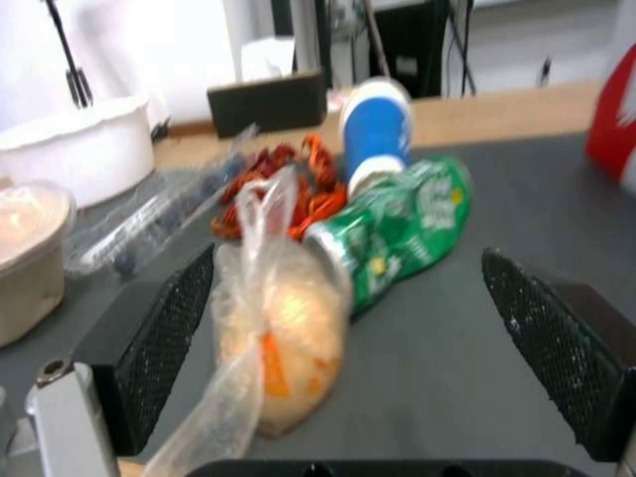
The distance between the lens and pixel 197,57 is 70.7 cm.
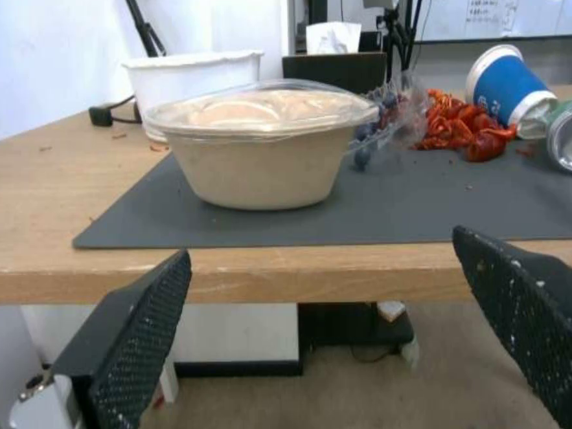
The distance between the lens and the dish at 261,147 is 24.0 cm.
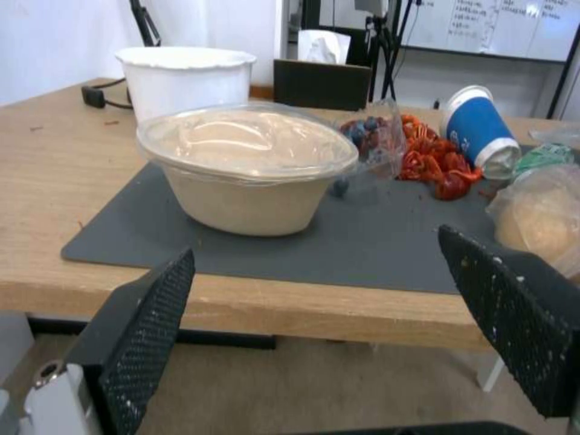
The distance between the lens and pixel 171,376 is 105.2 cm.
